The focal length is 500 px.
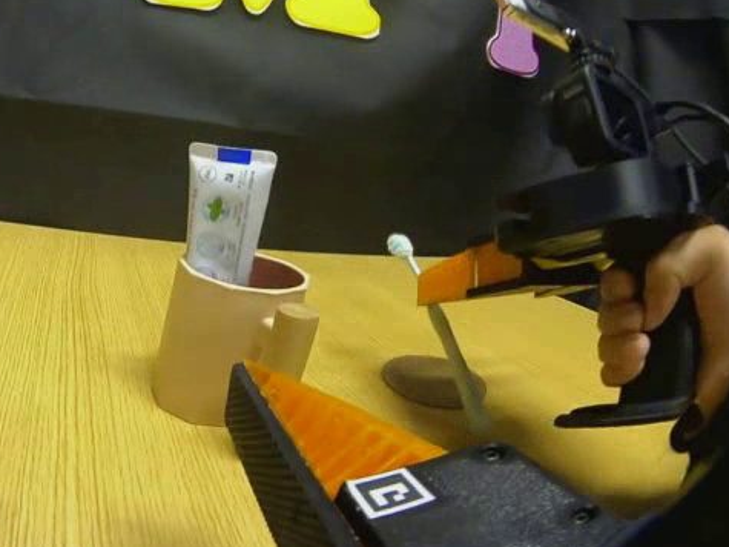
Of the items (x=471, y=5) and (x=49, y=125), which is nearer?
(x=49, y=125)

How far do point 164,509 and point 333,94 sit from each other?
1.904ft

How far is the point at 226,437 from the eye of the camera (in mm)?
257

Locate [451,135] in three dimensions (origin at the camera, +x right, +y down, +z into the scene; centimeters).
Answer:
(15.1, -22.7, 75.1)

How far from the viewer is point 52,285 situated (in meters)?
0.36

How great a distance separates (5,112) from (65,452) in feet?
1.53

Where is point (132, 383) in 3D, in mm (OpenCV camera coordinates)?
(-133, 81, 273)

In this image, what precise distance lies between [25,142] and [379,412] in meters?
0.50

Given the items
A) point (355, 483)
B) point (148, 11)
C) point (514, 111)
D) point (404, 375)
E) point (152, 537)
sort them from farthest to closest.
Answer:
point (514, 111) → point (148, 11) → point (404, 375) → point (152, 537) → point (355, 483)

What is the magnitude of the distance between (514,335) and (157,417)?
424 mm

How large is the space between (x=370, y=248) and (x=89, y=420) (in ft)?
1.88

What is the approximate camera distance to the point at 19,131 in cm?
43.3

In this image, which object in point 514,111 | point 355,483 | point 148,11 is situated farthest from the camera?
point 514,111

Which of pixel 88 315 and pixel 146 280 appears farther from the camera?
pixel 146 280

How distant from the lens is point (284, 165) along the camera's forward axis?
63.1cm

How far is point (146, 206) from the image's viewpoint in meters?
0.56

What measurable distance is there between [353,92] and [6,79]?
17.84 inches

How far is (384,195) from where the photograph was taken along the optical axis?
73.4 centimetres

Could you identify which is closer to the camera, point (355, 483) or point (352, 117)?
point (355, 483)

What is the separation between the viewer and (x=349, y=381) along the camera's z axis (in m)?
0.36

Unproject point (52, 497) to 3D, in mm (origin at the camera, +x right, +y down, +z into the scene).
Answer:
(-114, 119, 164)

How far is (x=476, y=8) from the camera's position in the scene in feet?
2.24

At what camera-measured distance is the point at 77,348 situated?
0.29m
